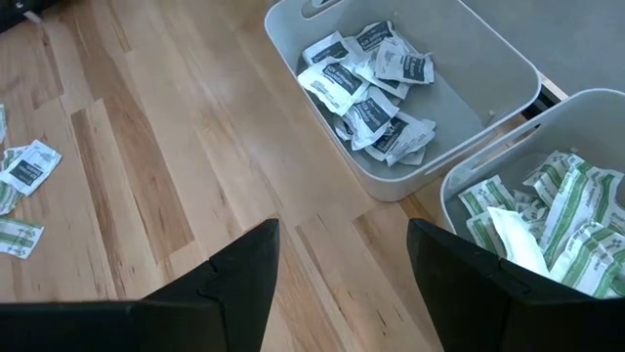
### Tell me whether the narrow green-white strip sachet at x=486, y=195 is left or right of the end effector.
Right

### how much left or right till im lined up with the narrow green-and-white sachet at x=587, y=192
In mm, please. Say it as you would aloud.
Right by one hundred sixty-nine millimetres

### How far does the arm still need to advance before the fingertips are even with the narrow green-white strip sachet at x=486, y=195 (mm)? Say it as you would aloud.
One hundred twenty-one millimetres

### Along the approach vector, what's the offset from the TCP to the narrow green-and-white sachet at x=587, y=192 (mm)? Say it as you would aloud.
Ninety-six millimetres

